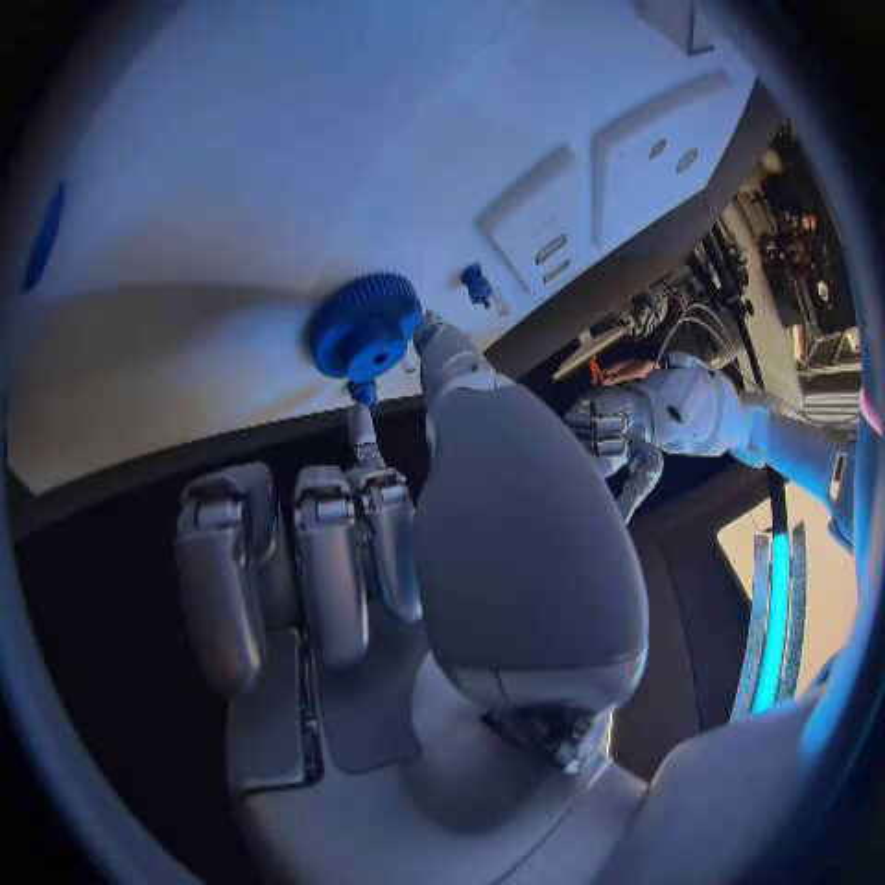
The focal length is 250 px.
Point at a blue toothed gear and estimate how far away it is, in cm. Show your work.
Location: (367, 327)
Opposite edges: (321, 371), (410, 282)
Apparent span = √((410 − 321)² + (371 − 282)²) = 126 px
Actual span ≈ 5.8 cm
Distance from the camera = focal length × actual span ÷ apparent span = 250 × 5.8 ÷ 126 = 11.5 cm
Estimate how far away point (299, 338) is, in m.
0.110
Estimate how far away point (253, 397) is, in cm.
12.4
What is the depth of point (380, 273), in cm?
10.3
